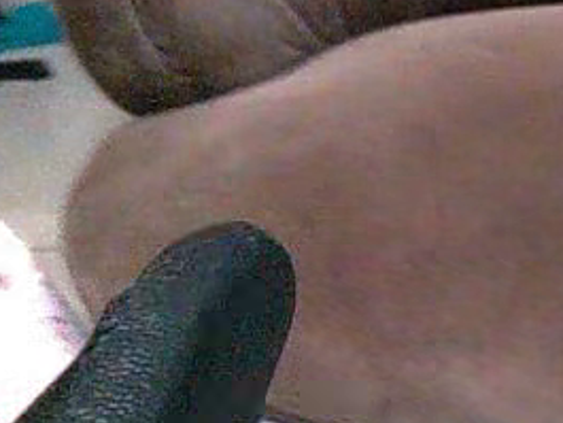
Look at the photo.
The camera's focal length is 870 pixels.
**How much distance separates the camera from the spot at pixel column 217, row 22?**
74.9 centimetres.

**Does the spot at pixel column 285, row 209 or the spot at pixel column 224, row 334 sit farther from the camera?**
The spot at pixel column 285, row 209.

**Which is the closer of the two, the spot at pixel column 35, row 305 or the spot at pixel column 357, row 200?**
The spot at pixel column 357, row 200.

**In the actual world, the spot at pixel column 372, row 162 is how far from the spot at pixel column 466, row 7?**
35.6 centimetres.

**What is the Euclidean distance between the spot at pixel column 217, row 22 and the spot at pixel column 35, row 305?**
27.6 centimetres.

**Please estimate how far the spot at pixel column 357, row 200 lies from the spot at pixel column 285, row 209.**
4.7 centimetres.

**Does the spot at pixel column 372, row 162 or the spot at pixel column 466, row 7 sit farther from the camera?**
The spot at pixel column 466, row 7.

